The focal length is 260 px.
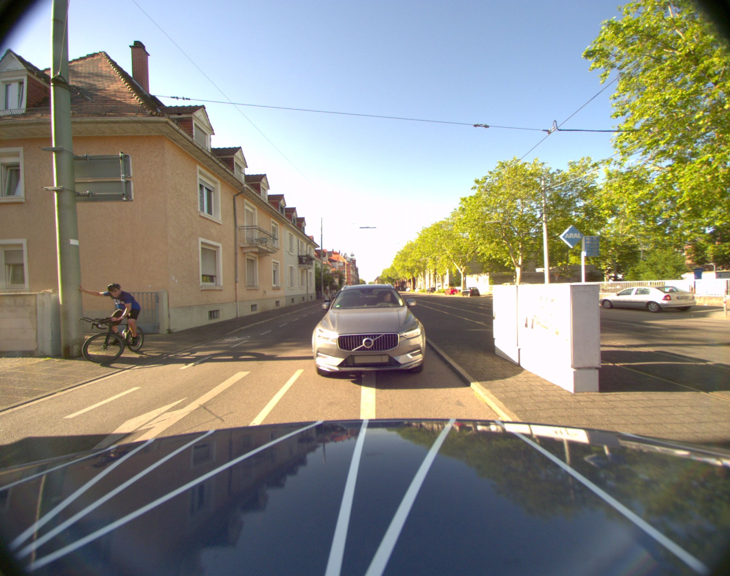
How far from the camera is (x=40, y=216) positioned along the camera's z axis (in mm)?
9192

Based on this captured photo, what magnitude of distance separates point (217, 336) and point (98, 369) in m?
4.05

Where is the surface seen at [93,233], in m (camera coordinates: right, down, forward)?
(-9.78, -2.07, 9.18)

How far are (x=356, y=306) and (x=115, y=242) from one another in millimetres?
9422

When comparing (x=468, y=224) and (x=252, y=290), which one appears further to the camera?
(x=468, y=224)

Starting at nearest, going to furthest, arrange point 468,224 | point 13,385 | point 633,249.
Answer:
point 13,385, point 468,224, point 633,249

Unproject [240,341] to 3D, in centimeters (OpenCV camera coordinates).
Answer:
(-440, 175, 892)

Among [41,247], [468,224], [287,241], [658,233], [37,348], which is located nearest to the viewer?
[37,348]

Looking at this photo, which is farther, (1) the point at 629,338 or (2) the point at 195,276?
(2) the point at 195,276

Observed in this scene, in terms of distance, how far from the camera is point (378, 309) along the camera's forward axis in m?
6.17

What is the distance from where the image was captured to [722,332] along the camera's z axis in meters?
7.67

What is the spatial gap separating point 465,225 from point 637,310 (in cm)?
1697

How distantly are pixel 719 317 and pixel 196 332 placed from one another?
22747mm

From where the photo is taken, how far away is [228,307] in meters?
13.2

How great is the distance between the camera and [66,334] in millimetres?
5811

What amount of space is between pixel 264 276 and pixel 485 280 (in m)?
39.2

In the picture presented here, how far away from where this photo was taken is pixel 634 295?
14.7 metres

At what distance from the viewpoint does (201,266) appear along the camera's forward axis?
11449 millimetres

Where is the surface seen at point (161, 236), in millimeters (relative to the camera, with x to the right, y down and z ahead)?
(-7338, -1954, 9185)

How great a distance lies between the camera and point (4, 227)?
9.22 meters

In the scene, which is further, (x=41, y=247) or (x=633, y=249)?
(x=633, y=249)

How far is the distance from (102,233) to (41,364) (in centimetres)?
551

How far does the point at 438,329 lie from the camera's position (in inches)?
363
